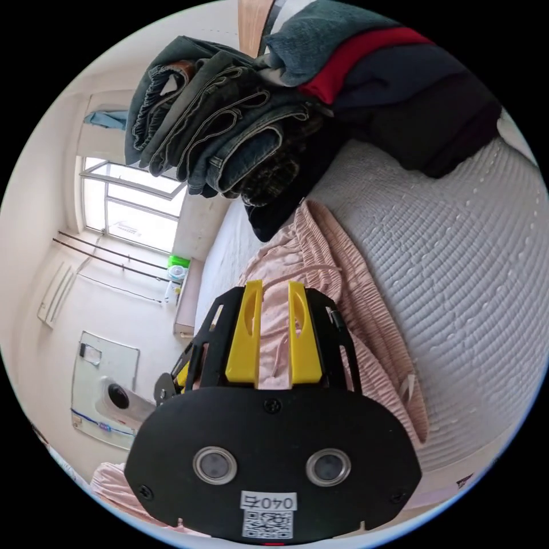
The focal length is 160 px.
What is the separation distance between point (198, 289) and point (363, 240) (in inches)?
83.66

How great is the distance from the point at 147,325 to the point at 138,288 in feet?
1.871

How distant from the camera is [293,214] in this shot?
349mm

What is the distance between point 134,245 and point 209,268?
1.741 metres

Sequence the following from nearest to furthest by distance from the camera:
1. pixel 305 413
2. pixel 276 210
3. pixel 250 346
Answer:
pixel 305 413 < pixel 250 346 < pixel 276 210

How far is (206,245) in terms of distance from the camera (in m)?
2.154

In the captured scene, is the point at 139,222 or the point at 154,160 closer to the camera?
the point at 154,160

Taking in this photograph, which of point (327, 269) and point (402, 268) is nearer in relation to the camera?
point (402, 268)

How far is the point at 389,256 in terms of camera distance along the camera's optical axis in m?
0.139

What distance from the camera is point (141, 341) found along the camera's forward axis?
4.668ft

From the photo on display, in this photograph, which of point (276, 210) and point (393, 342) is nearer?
point (393, 342)

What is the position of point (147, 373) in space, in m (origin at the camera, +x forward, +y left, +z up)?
(1.256, 1.423, -1.018)

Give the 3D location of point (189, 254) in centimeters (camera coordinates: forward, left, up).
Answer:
(222.8, 132.7, 41.2)

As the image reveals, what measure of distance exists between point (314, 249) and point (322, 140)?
0.759ft

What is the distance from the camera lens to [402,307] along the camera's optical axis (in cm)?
11.6

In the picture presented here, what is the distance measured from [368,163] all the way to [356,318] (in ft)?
0.742

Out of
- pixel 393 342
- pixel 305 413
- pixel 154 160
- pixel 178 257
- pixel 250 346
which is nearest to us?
pixel 305 413

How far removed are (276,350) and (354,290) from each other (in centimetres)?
15.0

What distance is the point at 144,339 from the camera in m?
1.463

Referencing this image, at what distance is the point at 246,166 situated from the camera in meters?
0.212

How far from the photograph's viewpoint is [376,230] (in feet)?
0.524

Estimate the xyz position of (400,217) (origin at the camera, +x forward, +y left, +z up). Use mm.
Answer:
(134, -132, 68)

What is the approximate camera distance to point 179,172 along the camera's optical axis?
194 millimetres
